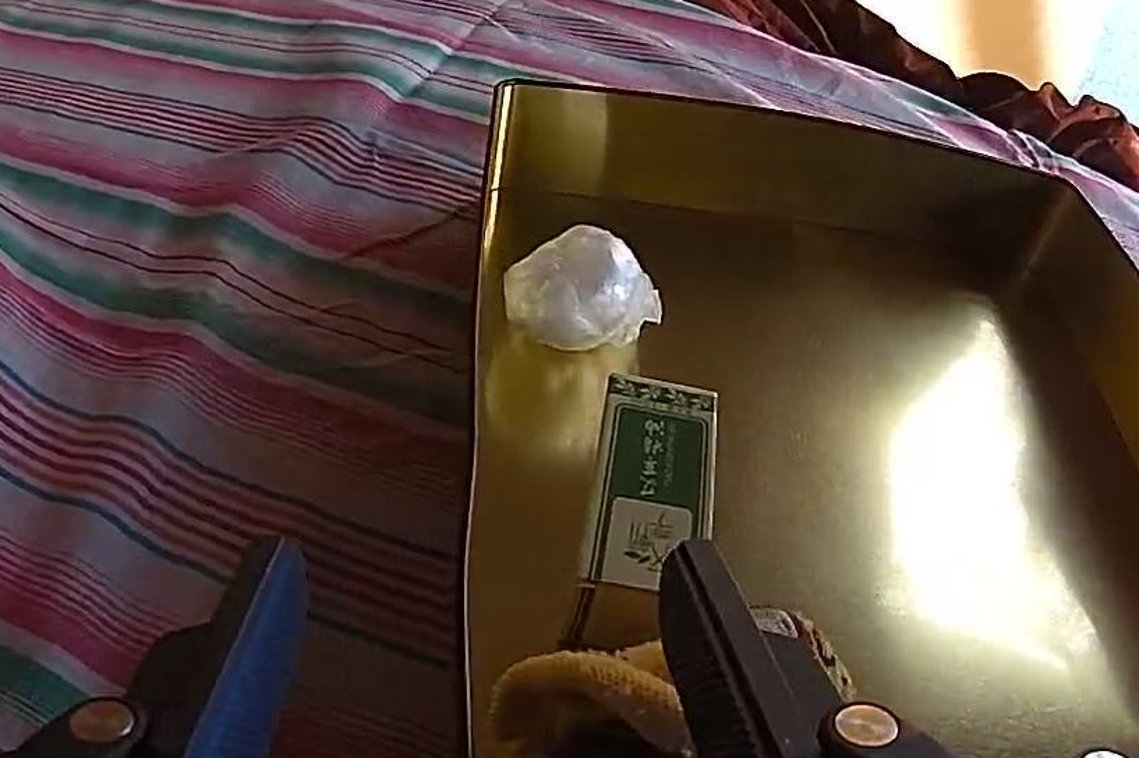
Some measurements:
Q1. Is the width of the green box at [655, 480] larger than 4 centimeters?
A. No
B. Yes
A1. A

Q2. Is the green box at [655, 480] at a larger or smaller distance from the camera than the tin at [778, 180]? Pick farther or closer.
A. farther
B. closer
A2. B

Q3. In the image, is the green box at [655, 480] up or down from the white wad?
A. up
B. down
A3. B

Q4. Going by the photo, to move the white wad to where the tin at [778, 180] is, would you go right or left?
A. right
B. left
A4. A

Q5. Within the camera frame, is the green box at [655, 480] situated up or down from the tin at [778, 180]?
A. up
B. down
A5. B

